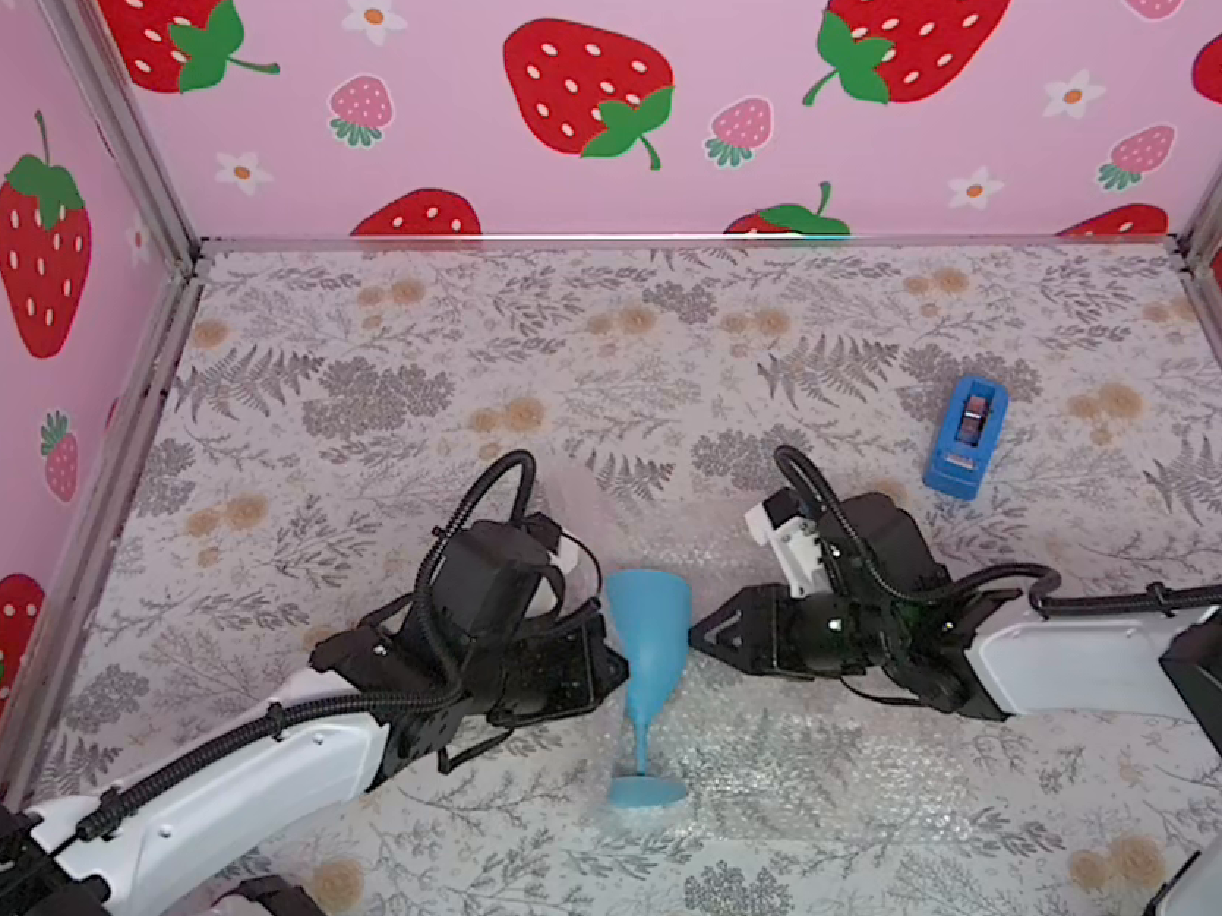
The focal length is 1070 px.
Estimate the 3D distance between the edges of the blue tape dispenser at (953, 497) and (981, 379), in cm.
12.0
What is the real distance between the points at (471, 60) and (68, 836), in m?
0.819
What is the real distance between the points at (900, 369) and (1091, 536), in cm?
25.0
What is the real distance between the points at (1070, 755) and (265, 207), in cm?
99.4
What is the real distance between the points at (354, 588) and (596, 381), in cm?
31.7
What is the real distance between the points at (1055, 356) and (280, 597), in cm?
81.6
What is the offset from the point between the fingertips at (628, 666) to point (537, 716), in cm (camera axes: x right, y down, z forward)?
-6.4, 1.3, -7.6
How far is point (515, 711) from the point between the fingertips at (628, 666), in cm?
13.2
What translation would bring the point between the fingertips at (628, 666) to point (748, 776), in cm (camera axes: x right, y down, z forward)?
9.6, 9.3, 1.8
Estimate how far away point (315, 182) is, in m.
1.210
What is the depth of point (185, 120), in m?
1.135
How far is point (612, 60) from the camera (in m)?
1.097
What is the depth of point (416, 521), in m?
1.007
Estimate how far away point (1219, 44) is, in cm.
108.3
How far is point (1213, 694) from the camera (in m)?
0.485
